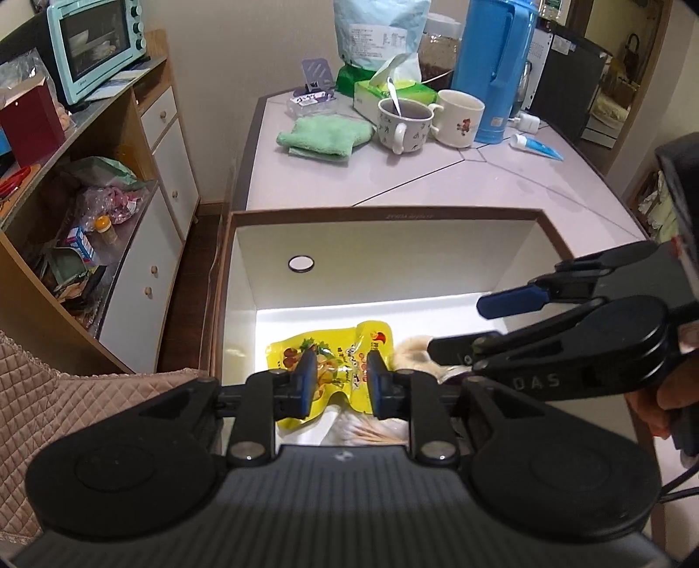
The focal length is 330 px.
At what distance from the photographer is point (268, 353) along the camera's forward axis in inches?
10.30

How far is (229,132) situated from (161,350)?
2.764 ft

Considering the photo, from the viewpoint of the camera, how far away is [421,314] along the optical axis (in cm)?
29.7

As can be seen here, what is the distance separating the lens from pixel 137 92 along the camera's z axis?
77.6cm

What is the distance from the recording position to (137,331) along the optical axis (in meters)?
0.766

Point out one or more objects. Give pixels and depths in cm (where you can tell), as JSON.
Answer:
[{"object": "yellow snack pouch", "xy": [337, 363], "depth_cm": 24.2}, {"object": "blue thermos", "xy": [496, 70], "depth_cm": 42.4}, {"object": "green cloth", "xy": [326, 136], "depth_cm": 44.3}, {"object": "tube", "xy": [538, 147], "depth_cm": 53.0}, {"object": "tissue box", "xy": [370, 102]}, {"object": "brown-rimmed box", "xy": [385, 215], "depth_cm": 21.7}]

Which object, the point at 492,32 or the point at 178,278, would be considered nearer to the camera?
the point at 492,32

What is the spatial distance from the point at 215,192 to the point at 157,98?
0.565 metres

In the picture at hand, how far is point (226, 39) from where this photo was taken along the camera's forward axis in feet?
2.696

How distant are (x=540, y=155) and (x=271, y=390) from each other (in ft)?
2.230

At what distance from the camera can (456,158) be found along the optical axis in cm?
48.6

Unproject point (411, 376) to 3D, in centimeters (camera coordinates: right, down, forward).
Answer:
(2.2, 3.2, 10.0)

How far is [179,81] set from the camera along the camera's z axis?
35.72 inches

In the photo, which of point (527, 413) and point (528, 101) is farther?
point (528, 101)

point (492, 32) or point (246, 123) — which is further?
point (246, 123)

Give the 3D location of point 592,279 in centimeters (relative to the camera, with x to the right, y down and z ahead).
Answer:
(14.1, 0.1, 14.5)

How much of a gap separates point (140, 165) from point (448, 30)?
36.16 inches

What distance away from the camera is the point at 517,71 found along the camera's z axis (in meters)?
0.419
